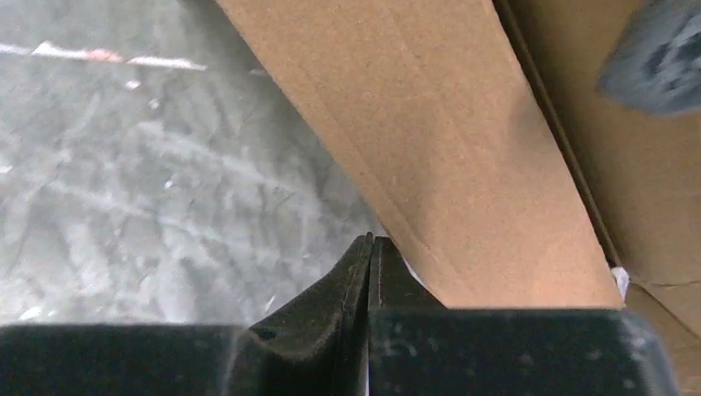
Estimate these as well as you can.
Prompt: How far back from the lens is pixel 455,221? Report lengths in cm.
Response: about 13 cm

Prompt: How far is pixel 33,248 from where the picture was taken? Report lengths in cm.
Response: about 16 cm

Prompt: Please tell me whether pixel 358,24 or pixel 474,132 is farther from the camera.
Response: pixel 474,132

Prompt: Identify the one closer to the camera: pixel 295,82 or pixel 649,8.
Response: pixel 649,8

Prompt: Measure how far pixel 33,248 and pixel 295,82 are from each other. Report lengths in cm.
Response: about 11 cm

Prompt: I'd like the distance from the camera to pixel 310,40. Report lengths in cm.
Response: about 10 cm

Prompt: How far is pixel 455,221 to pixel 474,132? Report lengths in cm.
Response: about 3 cm

